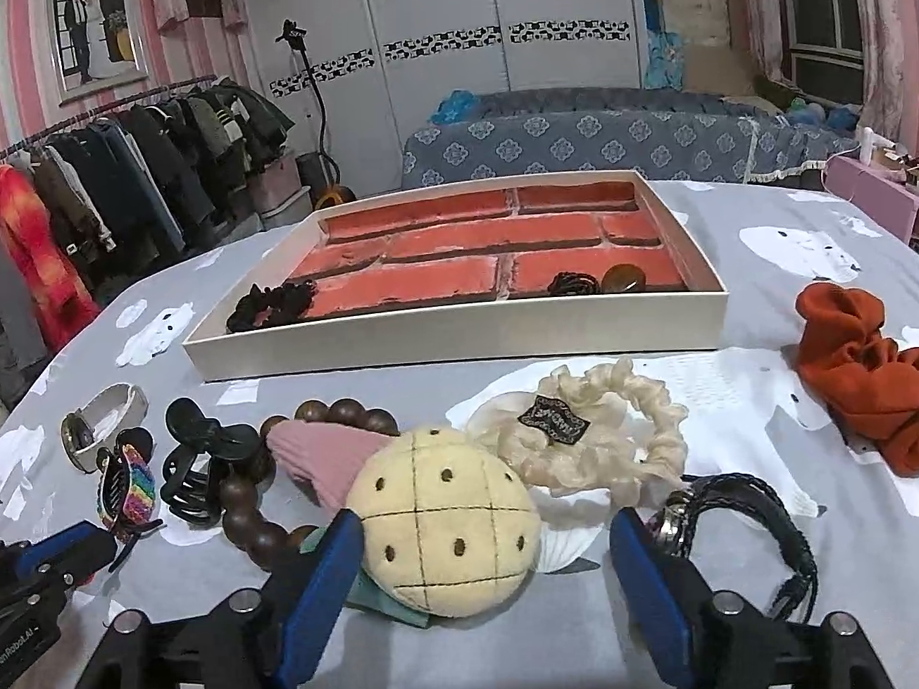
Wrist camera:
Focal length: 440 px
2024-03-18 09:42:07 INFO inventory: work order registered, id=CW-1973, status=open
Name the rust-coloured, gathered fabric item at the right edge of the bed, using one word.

Scrunchie

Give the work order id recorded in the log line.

CW-1973

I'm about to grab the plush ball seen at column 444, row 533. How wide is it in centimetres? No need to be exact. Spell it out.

Six centimetres

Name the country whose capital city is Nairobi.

Kenya

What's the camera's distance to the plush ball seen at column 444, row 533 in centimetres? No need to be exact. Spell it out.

Twelve centimetres

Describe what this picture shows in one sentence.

A robot gripper reaches over a bed strewn with hair ties, bracelets and a soft yellow plush item, with a shallow brick-patterned tray behind them and a rack of clothes in the background.

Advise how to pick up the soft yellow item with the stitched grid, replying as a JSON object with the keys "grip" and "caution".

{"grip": "close the jaws gently around its sides", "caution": "avoid snagging the beads and hair ties next to it"}

